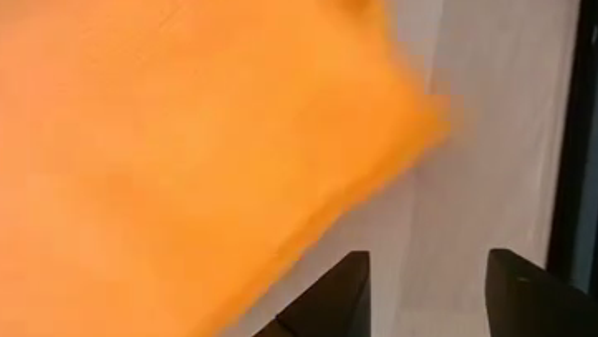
the orange cloth at pixel <90, 131> observed depth: 16.4 centimeters
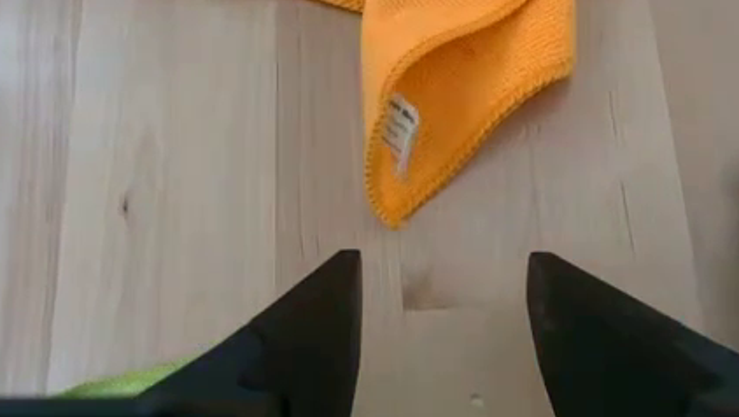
the orange towel at pixel <422, 25> observed depth: 18.9 centimeters
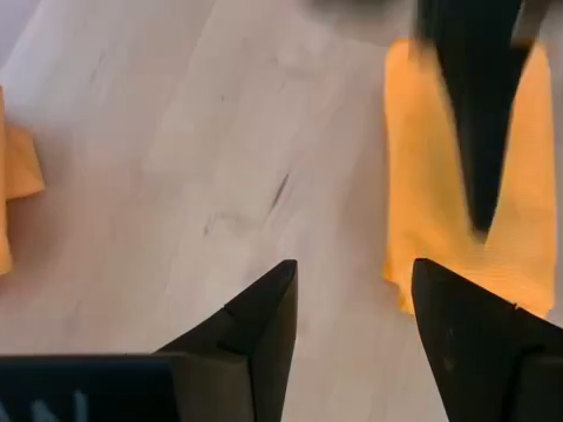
the surface at <494, 149> observed depth: 12.7 centimeters
